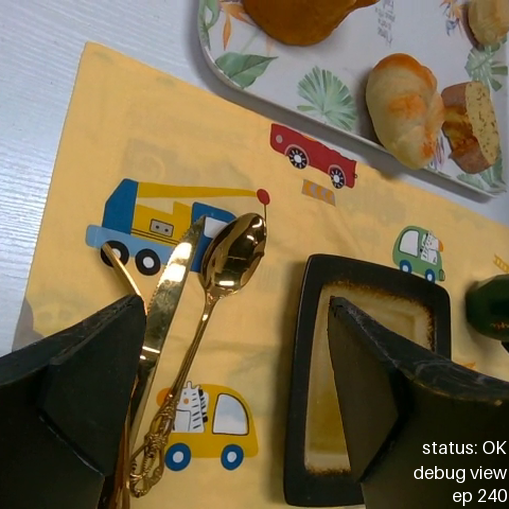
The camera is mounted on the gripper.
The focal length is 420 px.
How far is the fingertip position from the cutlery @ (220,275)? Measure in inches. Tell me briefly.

Looks like 5.7 in.

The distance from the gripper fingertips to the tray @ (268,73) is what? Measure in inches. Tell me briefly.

Around 10.7 in to the tray @ (268,73).

